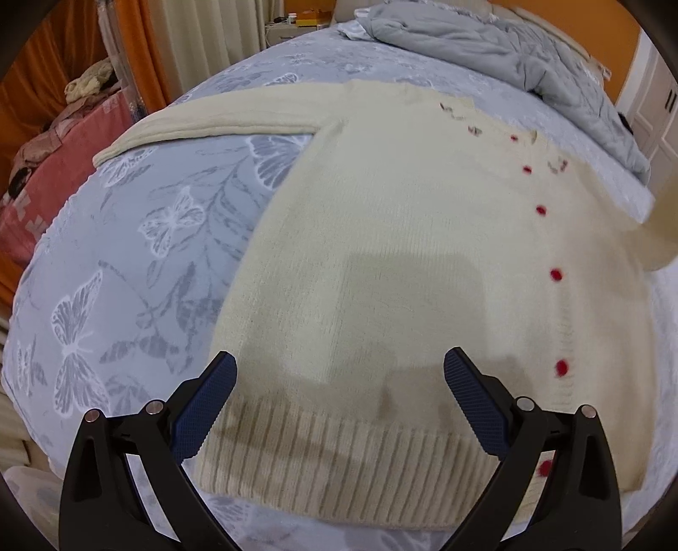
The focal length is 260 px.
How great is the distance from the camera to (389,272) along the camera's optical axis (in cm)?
16.7

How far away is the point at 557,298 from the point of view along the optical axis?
6.19 inches

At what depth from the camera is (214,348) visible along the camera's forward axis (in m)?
0.126

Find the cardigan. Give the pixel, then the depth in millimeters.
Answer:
(382,263), 170 millimeters

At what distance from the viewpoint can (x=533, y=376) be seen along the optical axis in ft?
0.425

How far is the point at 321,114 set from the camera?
281 millimetres

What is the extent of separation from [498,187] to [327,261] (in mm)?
200

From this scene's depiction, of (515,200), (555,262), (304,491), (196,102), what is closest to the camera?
(304,491)

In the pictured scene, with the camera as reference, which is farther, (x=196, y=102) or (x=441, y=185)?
(x=196, y=102)

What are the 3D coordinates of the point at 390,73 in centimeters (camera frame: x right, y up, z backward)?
(10.5, 40.4, -40.0)

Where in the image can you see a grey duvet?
[509, 47]

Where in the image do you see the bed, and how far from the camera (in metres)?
[140,237], 0.181 metres

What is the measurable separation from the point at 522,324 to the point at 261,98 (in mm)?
410

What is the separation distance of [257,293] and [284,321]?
0.074ft

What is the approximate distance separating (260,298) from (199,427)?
0.086 meters

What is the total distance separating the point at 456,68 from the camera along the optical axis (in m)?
0.537

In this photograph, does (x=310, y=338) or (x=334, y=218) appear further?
(x=334, y=218)

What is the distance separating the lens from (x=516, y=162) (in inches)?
10.03

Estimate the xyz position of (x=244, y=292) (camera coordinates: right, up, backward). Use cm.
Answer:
(-5.5, -1.0, -14.5)

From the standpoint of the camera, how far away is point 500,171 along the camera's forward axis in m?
0.239
